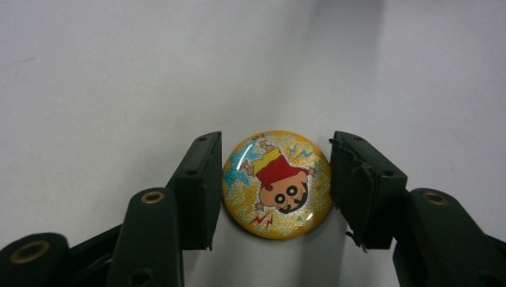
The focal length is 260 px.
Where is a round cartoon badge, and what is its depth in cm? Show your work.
Position in the image: (276, 170)
Opposite edges: (274, 130), (278, 238)
Size in the image = √((278 − 274)² + (238 − 130)²) = 108 px
True size ≈ 3.9 cm
Depth = focal length × true size / size in the image = 260 × 3.9 / 108 = 9.4 cm
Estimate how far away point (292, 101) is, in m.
0.13
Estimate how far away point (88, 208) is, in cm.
10.6
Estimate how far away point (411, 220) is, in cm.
6.2
